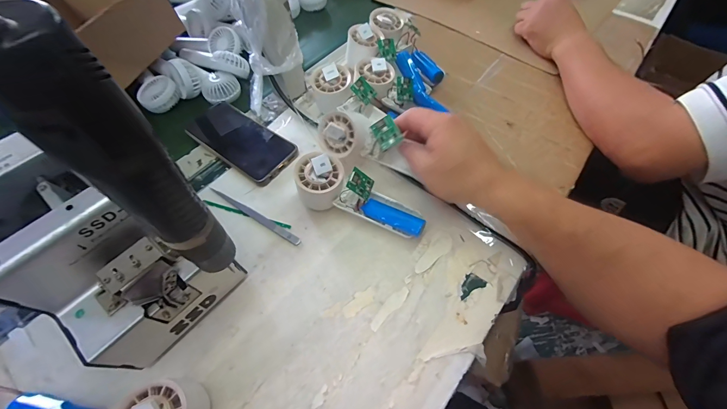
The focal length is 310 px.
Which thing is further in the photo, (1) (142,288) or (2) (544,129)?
(2) (544,129)

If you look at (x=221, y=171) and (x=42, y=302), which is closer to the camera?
(x=42, y=302)

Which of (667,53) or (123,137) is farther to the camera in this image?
(667,53)

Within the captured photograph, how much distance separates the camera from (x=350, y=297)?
0.339 metres

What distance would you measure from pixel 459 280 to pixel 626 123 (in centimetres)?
30.3

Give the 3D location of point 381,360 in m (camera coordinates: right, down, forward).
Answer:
(0.018, 0.156, 0.308)

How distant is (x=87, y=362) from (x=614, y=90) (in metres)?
0.643

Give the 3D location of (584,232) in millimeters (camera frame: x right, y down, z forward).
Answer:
(208, 26, 290)

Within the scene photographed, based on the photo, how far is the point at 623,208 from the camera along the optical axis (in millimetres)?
560

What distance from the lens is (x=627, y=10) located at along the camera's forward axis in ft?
2.043

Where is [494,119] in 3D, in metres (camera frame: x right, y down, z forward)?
(0.199, -0.129, 0.469)

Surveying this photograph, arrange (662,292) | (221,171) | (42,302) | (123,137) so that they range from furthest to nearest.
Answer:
(221,171) > (662,292) > (42,302) > (123,137)

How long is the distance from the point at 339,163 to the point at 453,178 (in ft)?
0.444

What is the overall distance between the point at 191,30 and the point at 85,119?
0.566m

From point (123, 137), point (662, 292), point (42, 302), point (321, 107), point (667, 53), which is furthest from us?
point (667, 53)

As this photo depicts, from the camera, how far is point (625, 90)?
1.349ft

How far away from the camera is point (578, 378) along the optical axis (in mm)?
740

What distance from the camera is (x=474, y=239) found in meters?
0.368

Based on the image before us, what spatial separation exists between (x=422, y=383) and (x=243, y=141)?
36.8 centimetres

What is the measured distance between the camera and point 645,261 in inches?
10.70

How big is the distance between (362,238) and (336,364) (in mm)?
138

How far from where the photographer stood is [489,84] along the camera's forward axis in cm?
50.8

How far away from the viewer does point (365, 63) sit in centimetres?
45.0
